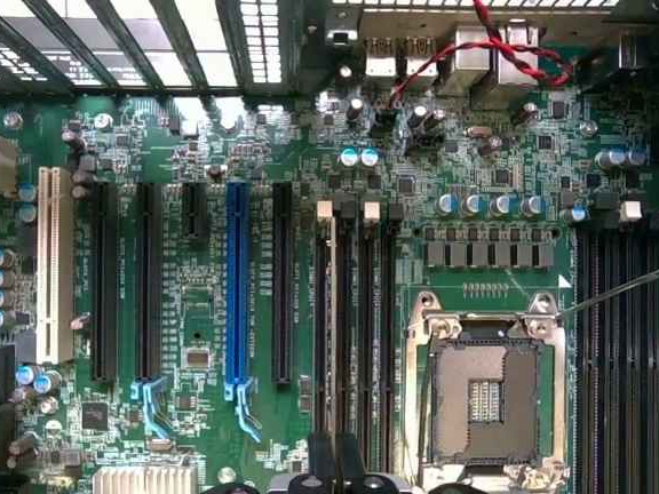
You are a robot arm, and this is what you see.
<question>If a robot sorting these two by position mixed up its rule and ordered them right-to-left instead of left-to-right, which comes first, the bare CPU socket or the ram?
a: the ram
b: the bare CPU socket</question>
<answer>b</answer>
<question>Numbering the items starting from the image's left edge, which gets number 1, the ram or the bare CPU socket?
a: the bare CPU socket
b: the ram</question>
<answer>b</answer>
